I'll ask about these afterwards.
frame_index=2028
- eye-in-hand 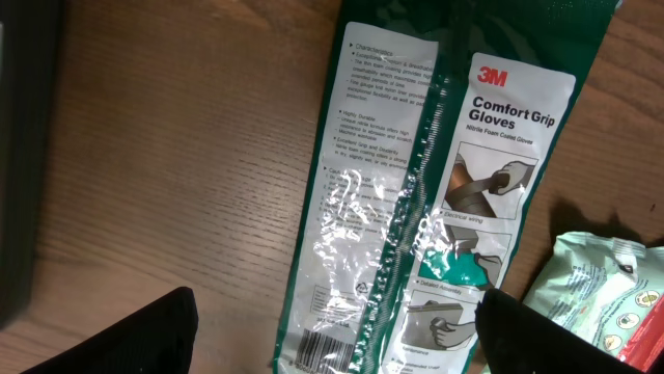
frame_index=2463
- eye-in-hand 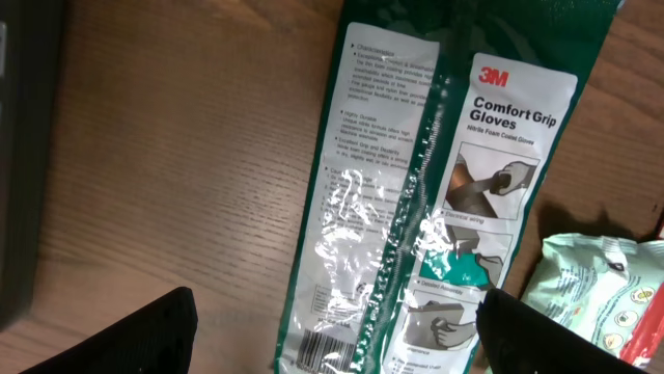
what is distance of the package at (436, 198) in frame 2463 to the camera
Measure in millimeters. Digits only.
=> 193
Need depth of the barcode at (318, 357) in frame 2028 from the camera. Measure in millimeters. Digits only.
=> 230
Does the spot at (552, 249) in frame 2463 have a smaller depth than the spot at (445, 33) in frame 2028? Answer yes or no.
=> no
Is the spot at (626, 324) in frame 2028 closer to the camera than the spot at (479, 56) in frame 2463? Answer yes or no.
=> no
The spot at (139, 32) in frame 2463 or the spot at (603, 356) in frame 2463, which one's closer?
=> spot at (603, 356) in frame 2463
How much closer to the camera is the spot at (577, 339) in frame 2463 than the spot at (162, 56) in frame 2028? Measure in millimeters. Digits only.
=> 132
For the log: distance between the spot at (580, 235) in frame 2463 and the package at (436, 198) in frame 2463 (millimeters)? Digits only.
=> 90
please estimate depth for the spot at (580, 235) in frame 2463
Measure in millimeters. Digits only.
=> 197
